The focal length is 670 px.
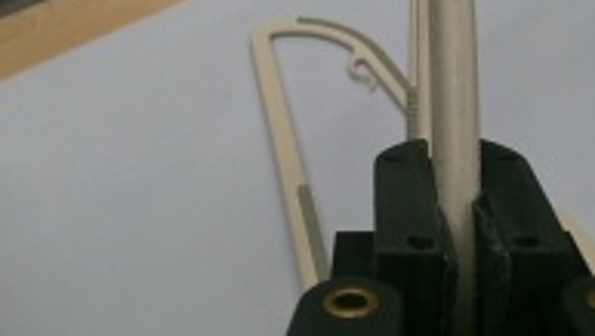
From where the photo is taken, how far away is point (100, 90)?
388mm

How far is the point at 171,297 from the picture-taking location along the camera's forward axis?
293 millimetres

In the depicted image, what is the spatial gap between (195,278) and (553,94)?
0.679 ft

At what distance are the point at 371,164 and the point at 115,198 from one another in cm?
12.4

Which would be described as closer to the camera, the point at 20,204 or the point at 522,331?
the point at 522,331

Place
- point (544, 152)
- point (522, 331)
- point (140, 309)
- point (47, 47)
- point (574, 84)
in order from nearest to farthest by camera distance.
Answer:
point (522, 331) < point (140, 309) < point (544, 152) < point (574, 84) < point (47, 47)

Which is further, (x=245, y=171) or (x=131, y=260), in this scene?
(x=245, y=171)

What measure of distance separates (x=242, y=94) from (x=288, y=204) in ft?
0.283

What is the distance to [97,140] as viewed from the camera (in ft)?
1.189

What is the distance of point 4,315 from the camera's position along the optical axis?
29.7cm

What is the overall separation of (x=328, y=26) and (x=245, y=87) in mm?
66

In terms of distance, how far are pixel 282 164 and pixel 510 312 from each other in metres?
0.266

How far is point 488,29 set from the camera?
38.7 centimetres

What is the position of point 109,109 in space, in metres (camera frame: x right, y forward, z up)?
(-0.100, 0.377, 0.032)

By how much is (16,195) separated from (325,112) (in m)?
0.157

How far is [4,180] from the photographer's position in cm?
35.1

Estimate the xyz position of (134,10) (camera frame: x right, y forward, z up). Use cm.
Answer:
(-11.0, 47.2, 10.8)

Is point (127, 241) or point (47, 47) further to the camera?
point (47, 47)

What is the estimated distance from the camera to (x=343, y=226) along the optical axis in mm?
305

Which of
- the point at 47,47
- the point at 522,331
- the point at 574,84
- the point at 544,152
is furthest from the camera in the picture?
the point at 47,47

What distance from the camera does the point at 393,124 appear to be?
1.132ft

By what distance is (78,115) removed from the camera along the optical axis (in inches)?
14.80

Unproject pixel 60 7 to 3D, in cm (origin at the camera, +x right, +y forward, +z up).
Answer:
(-16.3, 48.5, 11.2)
